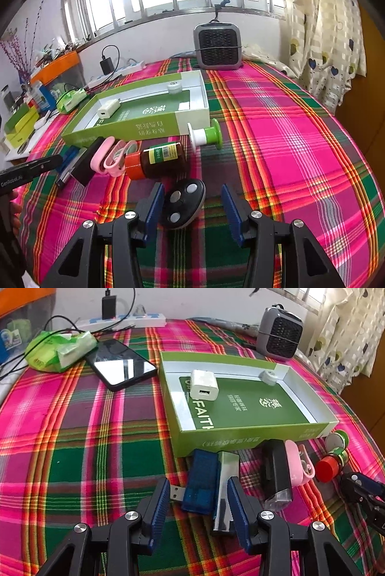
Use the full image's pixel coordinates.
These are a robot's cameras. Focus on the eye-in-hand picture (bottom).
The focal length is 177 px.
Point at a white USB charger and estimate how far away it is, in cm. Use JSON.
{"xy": [203, 385], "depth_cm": 20.0}
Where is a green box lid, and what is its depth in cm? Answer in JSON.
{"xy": [244, 435], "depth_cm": 15.3}
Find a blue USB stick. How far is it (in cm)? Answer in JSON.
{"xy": [198, 485], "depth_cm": 12.8}
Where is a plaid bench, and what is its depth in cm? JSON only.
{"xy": [83, 442], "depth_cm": 14.6}
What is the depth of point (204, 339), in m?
0.378
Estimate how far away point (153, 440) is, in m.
0.165
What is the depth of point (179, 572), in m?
0.096
